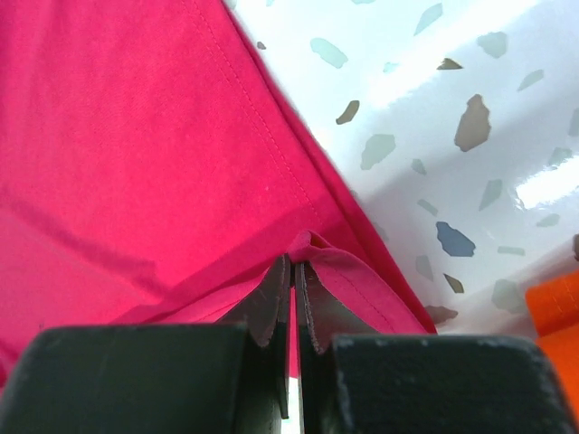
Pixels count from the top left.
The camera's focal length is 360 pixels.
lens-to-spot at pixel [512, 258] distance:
159 mm
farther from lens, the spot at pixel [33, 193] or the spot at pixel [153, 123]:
the spot at pixel [33, 193]
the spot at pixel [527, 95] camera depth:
135 mm
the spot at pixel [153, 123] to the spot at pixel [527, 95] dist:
190 mm
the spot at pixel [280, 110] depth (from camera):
177 mm
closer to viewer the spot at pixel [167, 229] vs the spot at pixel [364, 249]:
the spot at pixel [364, 249]
